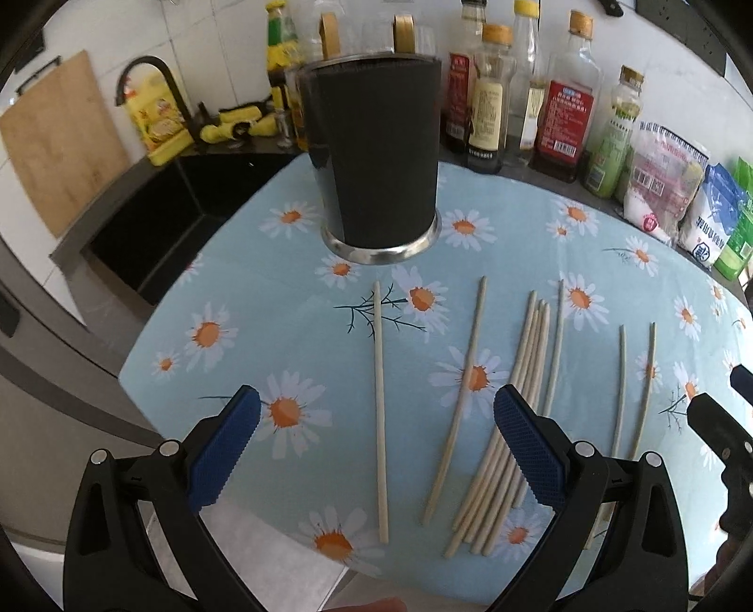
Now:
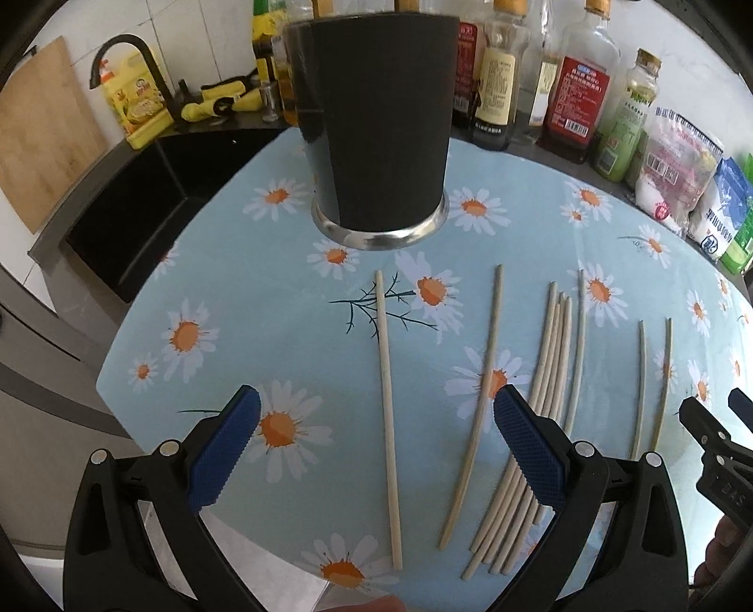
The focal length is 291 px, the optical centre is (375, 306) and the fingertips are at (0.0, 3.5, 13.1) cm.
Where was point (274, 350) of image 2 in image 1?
[285, 347]
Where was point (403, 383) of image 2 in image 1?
[394, 376]
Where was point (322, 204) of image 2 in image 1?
[329, 224]
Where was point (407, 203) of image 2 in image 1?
[402, 223]
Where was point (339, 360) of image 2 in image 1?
[340, 355]
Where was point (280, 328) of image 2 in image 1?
[291, 329]
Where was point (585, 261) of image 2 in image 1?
[566, 272]
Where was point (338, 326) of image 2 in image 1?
[340, 327]
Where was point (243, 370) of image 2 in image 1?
[257, 363]
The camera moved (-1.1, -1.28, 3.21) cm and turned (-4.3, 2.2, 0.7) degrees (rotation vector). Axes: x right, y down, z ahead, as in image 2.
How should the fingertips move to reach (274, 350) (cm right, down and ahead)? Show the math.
In image 1: (285, 347)
Lens distortion: small
Without the rotation = (285, 347) rotated by (4.3, -2.2, -0.7) degrees = (274, 326)
Disparity in y = 326 - 350 = -24 px
Pixels from centre = 326 - 306 = 20 px
Depth = (focal length · move down - pixels from centre · move ahead) / disparity = (291 · (-1.28) - 20 · 3.21) / (-24) = (-372.48 - 64.2) / (-24) = -436.68 / (-24) = 18.2 cm
Right of the camera ≈ -6.7 cm
Down from the camera ≈ 2.9 cm
Offset = (right, down, depth) - fingertips = (-6.7, 2.9, 18.2) - (0.0, 3.5, 13.1) = (-6.7, -0.6, 5.1) cm
Between the fingers? no
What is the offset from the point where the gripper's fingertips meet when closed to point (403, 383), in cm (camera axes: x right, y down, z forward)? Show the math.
In image 1: (394, 376)
Lens distortion: small
Without the rotation = (394, 376) rotated by (4.3, -2.2, -0.7) degrees = (383, 353)
Disparity in y = 353 - 383 = -30 px
Pixels from centre = 353 - 306 = 47 px
Depth = (focal length · move down - pixels from centre · move ahead) / disparity = (291 · (-1.28) - 47 · 3.21) / (-30) = (-372.48 - 150.87) / (-30) = -523.35 / (-30) = 17.4 cm
Right of the camera ≈ 1.7 cm
Down from the camera ≈ 4.8 cm
Offset = (right, down, depth) - fingertips = (1.7, 4.8, 17.4) - (0.0, 3.5, 13.1) = (1.7, 1.3, 4.3) cm
Between the fingers? no
